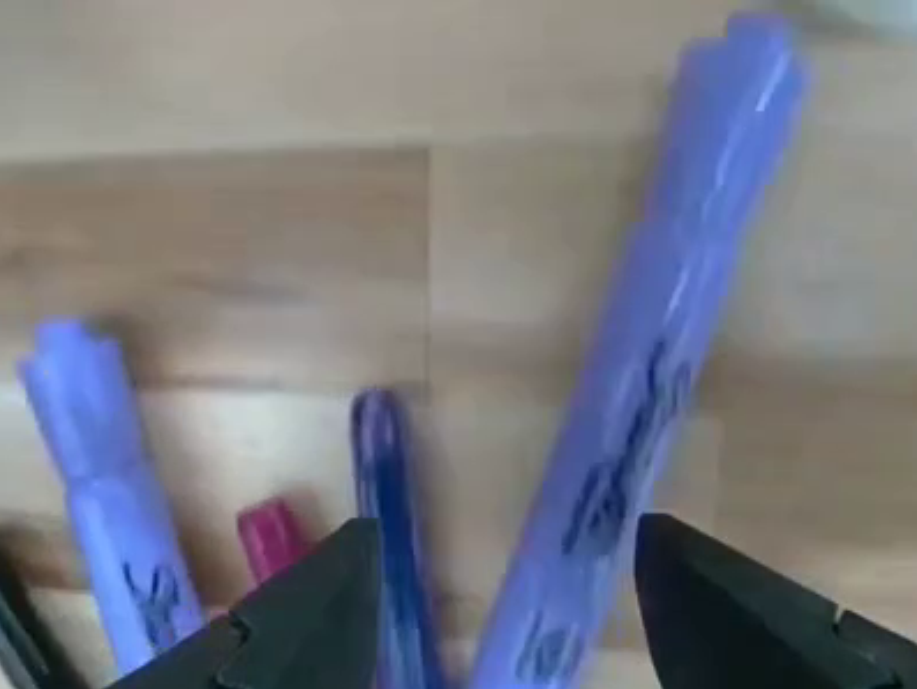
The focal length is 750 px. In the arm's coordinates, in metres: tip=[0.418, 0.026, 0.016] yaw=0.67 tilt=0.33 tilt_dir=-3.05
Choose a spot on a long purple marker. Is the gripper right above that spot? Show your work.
Long purple marker: at (617, 417)
Going straight down, the gripper lands at: (530, 524)
Error right in the picture ≈ 0.013 m
Error up in the picture ≈ 0.018 m
Picture right, in the arm's axes = (cos(yaw), sin(yaw)) = (cos(0.67), sin(0.67)) = (0.784, 0.621)
Picture up, in the arm's axes = (-sin(yaw), cos(yaw)) = (-0.621, 0.784)
Move = error right × picture right + error up × picture up = 0.013 × (0.784, 0.621) + 0.018 × (-0.621, 0.784) = (-0.001, 0.022) m
Goal = tip + move = (0.418, 0.026) + (-0.001, 0.022) = (0.417, 0.048) m
Length of the move = √((-0.001)² + 0.022²) = 0.022 m
Lined up (within 0.02 m)? 0.022 ≥ 0.02, so no
